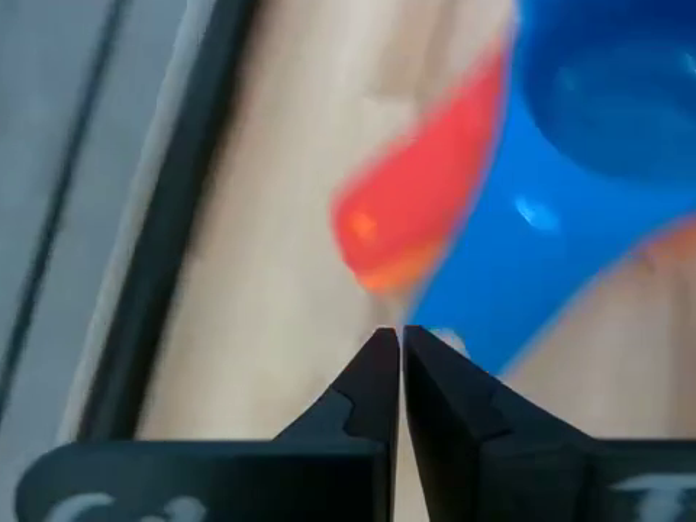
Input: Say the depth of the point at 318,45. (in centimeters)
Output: Roughly 23.1 centimeters
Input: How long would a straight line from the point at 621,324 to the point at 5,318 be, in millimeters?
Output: Roughly 1709 millimeters
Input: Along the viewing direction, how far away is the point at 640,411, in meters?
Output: Roughly 0.145 meters
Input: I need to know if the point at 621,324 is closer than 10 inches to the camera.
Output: Yes
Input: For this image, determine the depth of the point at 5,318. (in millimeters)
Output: Roughly 1424 millimeters
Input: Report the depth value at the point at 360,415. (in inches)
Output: Roughly 2.5 inches
